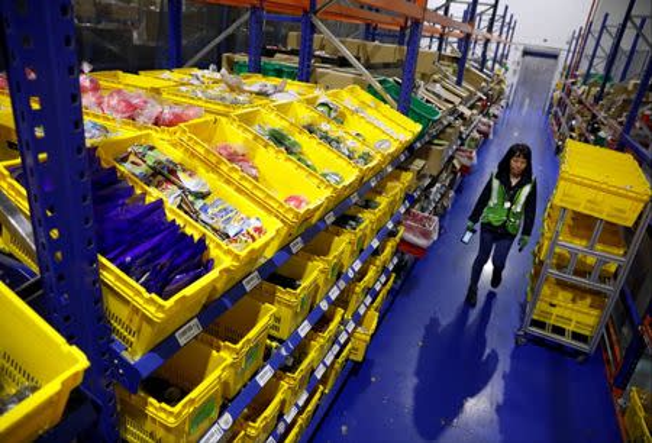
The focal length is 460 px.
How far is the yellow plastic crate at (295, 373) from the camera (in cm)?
236.2
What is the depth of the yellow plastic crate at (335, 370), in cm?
302.7
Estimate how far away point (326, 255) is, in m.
2.611
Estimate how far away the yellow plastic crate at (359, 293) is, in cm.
309.2
